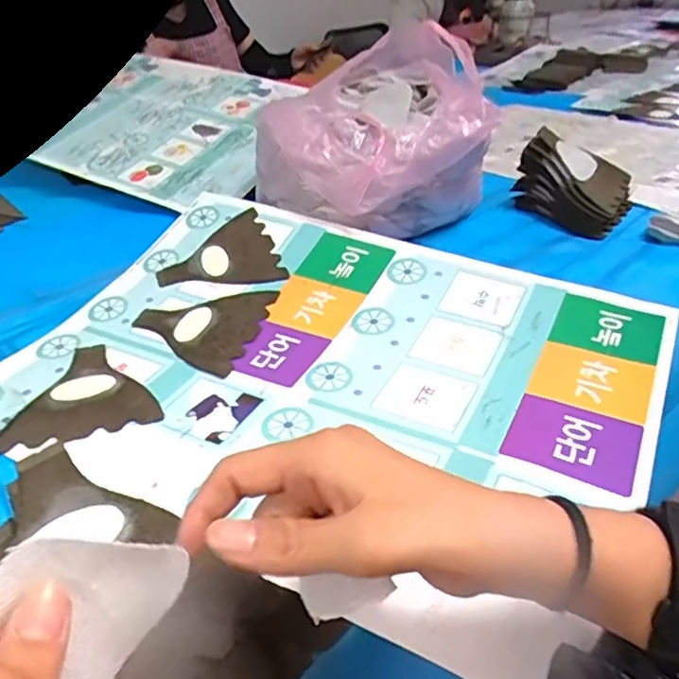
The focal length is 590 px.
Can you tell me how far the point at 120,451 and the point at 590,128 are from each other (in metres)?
0.864

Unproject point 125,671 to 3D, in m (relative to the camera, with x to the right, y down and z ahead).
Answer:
(-0.096, 0.149, 0.265)

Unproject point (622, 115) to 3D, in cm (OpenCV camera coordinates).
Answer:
(46.2, -36.5, 96.8)

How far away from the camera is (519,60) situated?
4.945 feet

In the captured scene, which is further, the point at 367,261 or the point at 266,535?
the point at 367,261

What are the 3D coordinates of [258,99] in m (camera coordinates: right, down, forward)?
(-0.141, -0.419, 1.037)

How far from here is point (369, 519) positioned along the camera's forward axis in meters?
0.218

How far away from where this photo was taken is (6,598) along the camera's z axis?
0.187 meters

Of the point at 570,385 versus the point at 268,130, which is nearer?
the point at 570,385

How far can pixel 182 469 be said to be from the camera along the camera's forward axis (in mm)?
420

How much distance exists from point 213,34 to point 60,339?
1327 mm

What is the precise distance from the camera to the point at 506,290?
22.06 inches

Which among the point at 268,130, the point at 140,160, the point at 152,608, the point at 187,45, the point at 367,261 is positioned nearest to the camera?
the point at 152,608

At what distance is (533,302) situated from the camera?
54.9 centimetres

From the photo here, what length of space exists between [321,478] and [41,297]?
54.2cm

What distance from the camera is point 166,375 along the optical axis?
0.518 metres

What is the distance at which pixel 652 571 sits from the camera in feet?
0.771

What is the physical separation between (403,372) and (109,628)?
0.332 m

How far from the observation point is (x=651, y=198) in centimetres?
71.6

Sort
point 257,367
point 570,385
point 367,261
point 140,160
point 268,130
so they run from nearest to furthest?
point 570,385 < point 257,367 < point 367,261 < point 268,130 < point 140,160

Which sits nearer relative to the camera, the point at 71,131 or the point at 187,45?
the point at 71,131

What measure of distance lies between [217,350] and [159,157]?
509 millimetres

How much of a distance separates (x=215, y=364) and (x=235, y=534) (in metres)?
0.312
